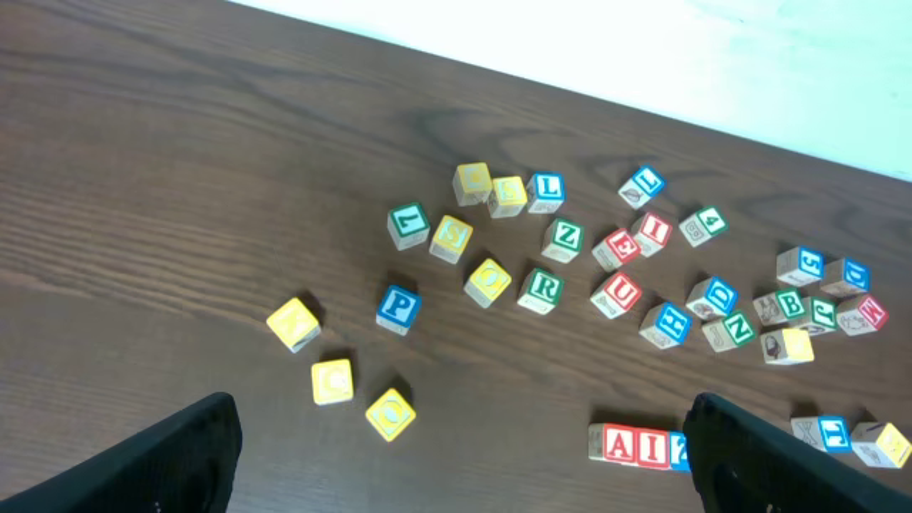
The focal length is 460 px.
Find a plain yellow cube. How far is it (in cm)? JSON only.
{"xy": [331, 372], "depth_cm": 36.4}
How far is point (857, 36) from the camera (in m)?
0.448
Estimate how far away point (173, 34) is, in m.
0.486
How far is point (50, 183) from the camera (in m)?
0.407
